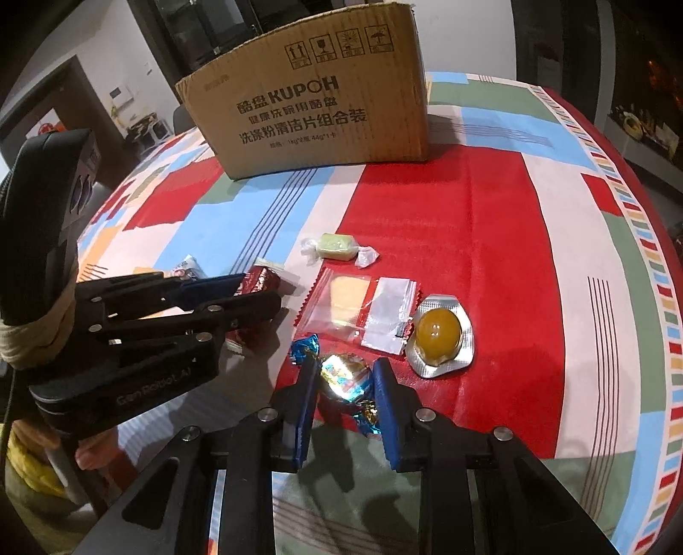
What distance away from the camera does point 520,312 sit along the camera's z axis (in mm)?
124

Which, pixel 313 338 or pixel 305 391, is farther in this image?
pixel 313 338

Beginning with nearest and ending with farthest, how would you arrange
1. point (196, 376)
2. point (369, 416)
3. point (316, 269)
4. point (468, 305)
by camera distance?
point (196, 376) → point (369, 416) → point (468, 305) → point (316, 269)

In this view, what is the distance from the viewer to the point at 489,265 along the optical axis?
0.144 meters

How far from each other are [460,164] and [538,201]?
0.078 metres

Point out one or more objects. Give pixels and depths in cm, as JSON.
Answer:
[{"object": "blue foil-wrapped candy", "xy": [344, 374], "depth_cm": 11.2}, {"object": "brown cardboard box", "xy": [316, 111], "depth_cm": 18.4}, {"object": "red packet", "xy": [267, 276], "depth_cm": 15.9}]

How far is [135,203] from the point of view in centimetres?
42.4

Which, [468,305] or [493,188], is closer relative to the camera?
[468,305]

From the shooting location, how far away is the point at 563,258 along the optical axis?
13.0 cm

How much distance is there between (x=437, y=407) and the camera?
112 mm

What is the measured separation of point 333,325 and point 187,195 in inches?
12.78

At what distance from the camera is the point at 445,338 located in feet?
0.381

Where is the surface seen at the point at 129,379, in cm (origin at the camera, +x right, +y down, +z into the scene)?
(-7.1, 2.8, 6.2)

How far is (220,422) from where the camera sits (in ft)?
0.436

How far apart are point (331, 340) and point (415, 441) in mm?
83

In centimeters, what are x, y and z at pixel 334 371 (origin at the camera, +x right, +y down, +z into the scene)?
(-0.5, 3.4, 11.3)

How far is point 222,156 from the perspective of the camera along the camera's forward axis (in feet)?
0.813

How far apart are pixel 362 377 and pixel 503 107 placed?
1.357ft
